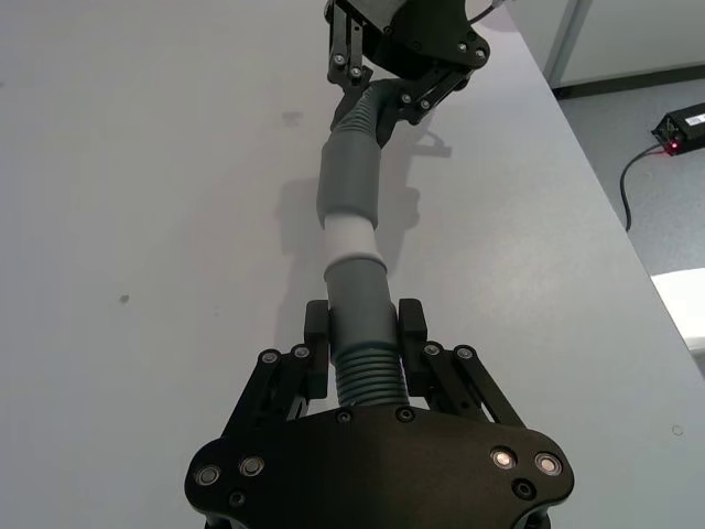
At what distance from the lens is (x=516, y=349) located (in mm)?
251

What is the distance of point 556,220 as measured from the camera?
11.40 inches

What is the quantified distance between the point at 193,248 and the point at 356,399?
7.60 inches

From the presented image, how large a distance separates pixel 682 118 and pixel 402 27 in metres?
1.29

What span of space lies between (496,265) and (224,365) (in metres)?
0.18

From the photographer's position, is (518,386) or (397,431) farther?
(518,386)

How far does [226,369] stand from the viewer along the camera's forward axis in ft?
0.83

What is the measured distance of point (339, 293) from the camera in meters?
0.17

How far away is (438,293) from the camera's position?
10.59 inches

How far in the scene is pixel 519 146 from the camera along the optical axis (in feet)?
1.05

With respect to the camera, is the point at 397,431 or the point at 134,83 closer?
the point at 397,431

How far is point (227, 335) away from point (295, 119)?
18.0 cm

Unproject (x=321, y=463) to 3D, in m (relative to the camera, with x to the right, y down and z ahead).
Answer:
(-0.007, 0.048, 0.105)

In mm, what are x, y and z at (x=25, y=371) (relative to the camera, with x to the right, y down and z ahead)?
(-200, 65, 264)

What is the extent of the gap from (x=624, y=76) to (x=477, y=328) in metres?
1.36

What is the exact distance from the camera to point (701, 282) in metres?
0.80

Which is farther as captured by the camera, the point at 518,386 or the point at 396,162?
the point at 396,162

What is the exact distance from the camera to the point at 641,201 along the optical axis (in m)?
1.10

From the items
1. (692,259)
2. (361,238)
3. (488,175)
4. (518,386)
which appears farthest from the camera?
(692,259)

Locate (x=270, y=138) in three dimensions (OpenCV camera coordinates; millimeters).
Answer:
(-63, -99, 335)

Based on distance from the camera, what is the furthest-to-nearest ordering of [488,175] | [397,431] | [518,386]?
[488,175] > [518,386] > [397,431]

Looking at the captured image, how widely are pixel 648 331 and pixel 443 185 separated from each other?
0.15 metres

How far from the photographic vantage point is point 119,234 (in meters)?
0.31
